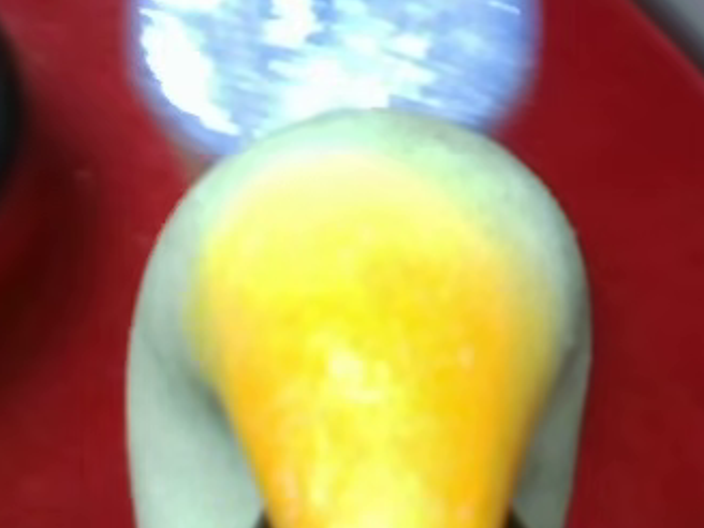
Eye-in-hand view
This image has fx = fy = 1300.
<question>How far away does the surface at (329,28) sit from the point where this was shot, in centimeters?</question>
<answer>20.5cm</answer>
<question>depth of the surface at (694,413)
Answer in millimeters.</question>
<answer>309mm</answer>
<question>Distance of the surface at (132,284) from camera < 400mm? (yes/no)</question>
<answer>Yes</answer>
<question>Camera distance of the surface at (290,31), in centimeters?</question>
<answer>20.4cm</answer>
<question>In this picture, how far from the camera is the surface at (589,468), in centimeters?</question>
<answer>30.6cm</answer>
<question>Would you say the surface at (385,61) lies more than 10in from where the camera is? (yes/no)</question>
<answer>No</answer>
